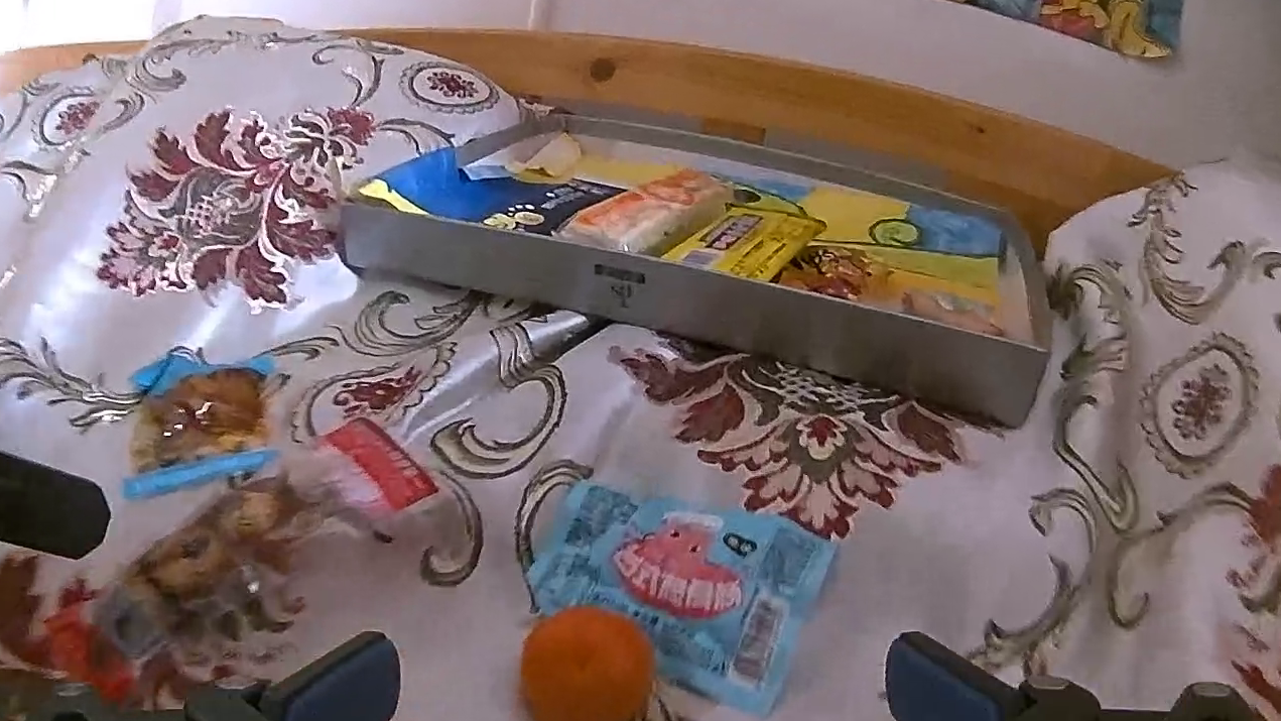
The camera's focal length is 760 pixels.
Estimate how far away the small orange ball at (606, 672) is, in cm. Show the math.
True size ≈ 3.6 cm
Opposite edges: (521, 672), (654, 672)
Apparent size = 654 - 521 = 133 px
Depth = focal length × true size / apparent size = 760 × 3.6 / 133 = 20.6 cm
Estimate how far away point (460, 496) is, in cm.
25.2
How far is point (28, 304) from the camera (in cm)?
25.7
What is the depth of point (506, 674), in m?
0.215
